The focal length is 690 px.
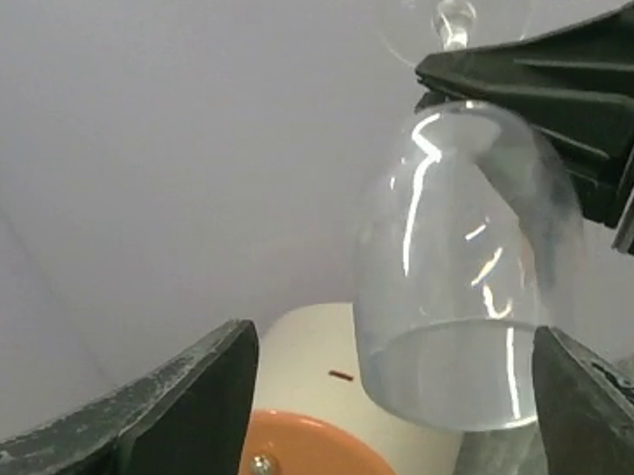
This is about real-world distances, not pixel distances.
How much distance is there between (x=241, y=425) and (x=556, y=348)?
0.06 metres

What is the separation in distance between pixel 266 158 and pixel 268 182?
2.6 cm

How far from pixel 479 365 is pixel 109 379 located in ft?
2.22

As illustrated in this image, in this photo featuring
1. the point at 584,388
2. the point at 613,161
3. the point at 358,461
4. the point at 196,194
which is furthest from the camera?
the point at 196,194

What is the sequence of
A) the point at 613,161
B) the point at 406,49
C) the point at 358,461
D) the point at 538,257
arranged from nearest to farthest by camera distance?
the point at 538,257, the point at 613,161, the point at 406,49, the point at 358,461

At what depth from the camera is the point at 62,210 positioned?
0.71 metres

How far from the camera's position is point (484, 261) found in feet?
0.59

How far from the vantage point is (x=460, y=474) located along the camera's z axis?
2.479 ft

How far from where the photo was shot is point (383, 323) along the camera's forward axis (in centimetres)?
18.6

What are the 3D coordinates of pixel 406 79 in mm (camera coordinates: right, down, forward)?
(88, -155, 668)

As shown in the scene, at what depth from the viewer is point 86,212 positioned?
0.71 metres

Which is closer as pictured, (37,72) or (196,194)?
(37,72)

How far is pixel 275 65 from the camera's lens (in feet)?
2.16

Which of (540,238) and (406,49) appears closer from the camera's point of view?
(540,238)

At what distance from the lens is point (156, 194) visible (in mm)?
705

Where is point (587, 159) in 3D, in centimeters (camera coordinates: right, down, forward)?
(9.3, -2.7, 22.6)

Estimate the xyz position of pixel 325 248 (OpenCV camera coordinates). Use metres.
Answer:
(0.011, 0.012, 0.738)

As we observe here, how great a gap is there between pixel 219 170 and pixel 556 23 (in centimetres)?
36.4

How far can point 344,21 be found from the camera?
64.5 cm

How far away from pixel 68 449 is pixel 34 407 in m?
0.61

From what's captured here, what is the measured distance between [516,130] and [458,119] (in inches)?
0.72

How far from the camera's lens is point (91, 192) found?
0.70 meters

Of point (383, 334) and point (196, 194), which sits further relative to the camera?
point (196, 194)
